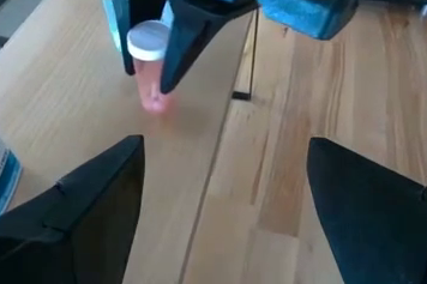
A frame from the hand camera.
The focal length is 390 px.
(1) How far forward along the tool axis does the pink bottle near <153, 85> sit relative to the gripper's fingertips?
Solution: The pink bottle near <153, 85>: 13.9 cm.
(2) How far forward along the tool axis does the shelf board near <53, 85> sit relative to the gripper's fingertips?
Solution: The shelf board near <53, 85>: 17.9 cm.
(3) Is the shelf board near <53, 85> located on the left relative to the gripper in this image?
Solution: yes
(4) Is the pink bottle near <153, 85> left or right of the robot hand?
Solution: Left, I think.
